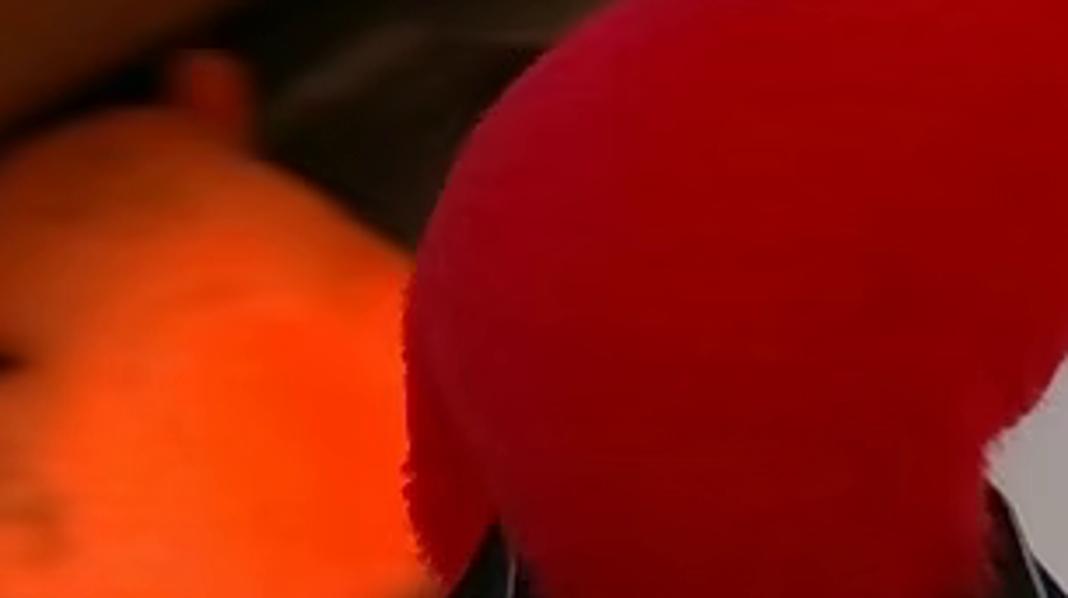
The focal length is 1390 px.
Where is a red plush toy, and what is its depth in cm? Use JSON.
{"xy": [761, 257], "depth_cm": 7.0}
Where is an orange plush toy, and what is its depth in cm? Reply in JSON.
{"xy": [145, 512], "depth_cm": 17.5}
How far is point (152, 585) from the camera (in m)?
0.175
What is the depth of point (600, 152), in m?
0.075
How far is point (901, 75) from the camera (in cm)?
7.4
